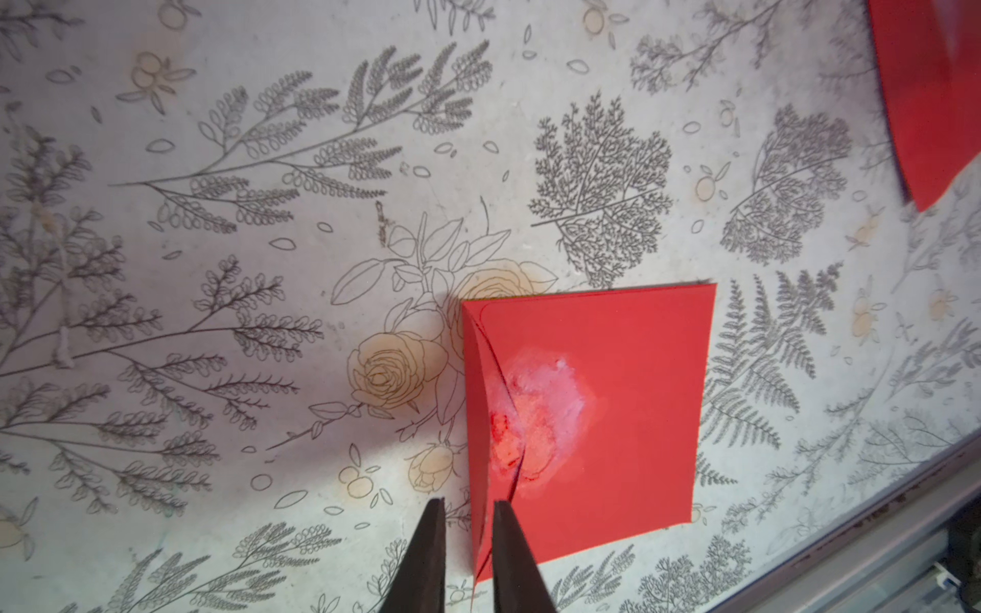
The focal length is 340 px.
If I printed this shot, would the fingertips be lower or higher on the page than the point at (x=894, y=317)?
lower

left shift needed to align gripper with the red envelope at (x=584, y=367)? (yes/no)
no

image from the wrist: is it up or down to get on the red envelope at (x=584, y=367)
up

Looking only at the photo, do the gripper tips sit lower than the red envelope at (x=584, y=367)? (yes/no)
yes

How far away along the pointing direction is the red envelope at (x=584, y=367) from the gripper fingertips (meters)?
~0.049 metres

